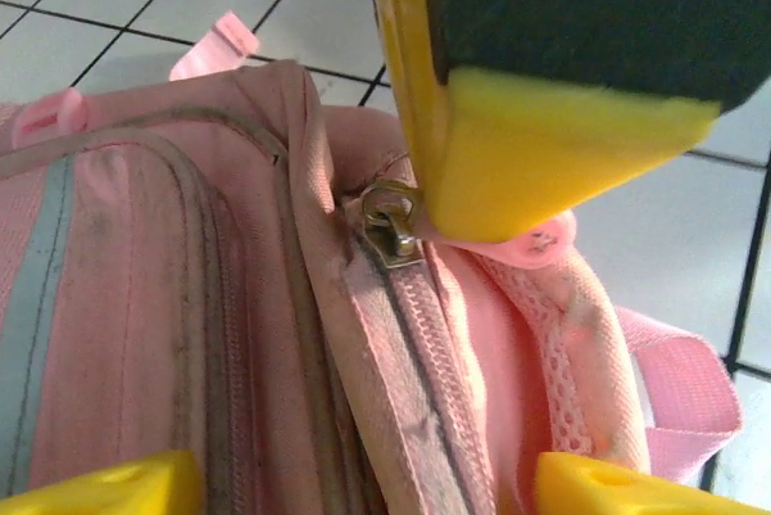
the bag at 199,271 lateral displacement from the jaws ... 1.4 in to the left
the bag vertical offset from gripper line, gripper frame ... 1.0 in up
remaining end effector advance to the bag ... 1.3 in
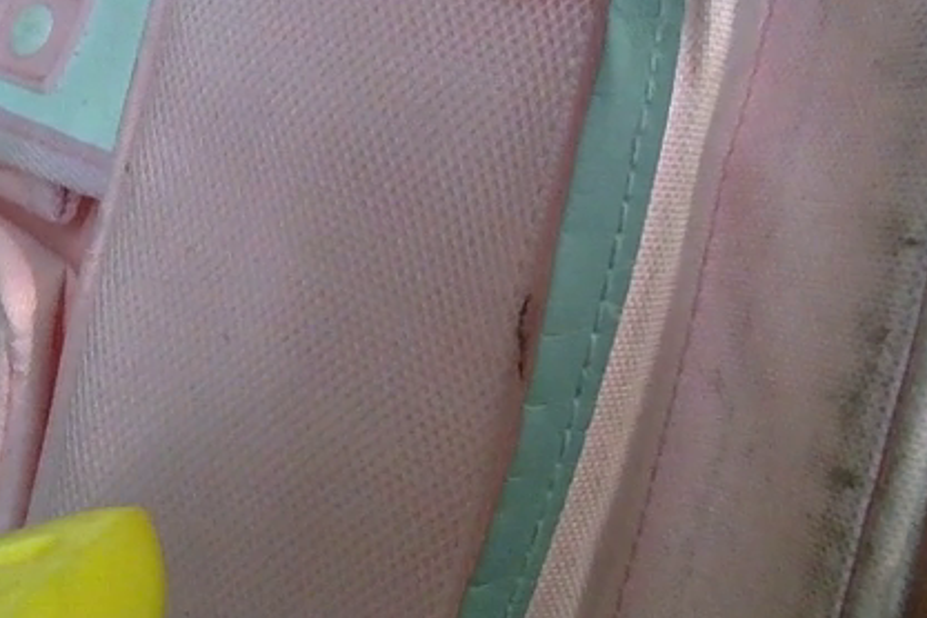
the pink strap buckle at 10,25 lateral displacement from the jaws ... 5.0 in to the left
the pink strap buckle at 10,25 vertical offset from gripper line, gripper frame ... 1.0 in up
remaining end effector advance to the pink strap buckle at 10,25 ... 5.4 in
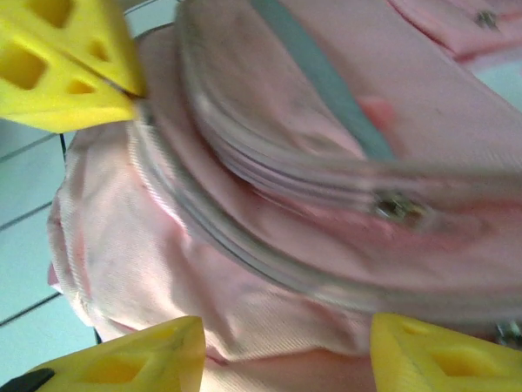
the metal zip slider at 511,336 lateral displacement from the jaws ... 2.7 in to the right
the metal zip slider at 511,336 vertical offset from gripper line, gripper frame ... 0.4 in down
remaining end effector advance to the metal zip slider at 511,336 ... 0.3 in
